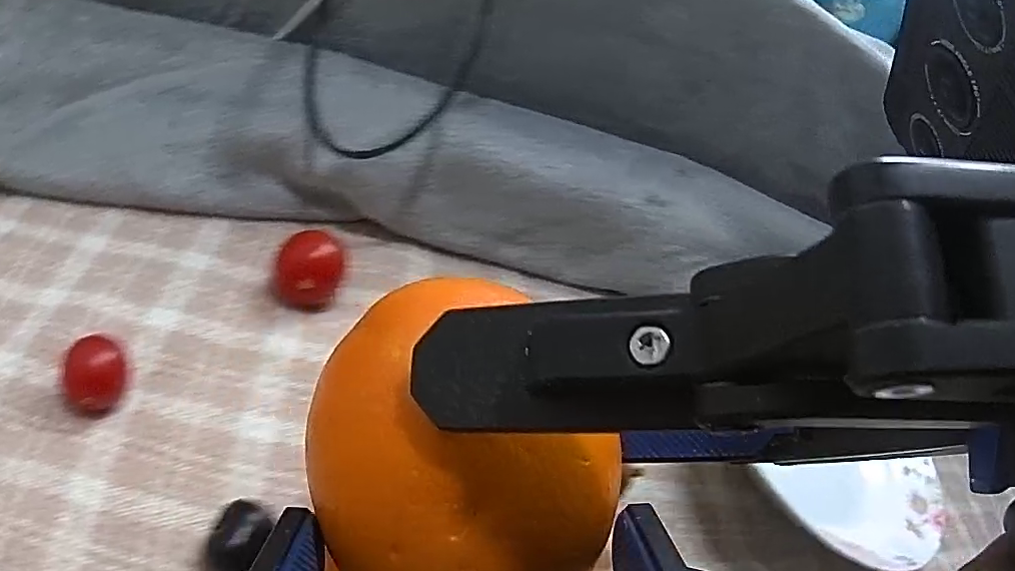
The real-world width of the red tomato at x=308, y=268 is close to 0.03 m.
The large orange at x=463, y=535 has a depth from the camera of 0.10 m.
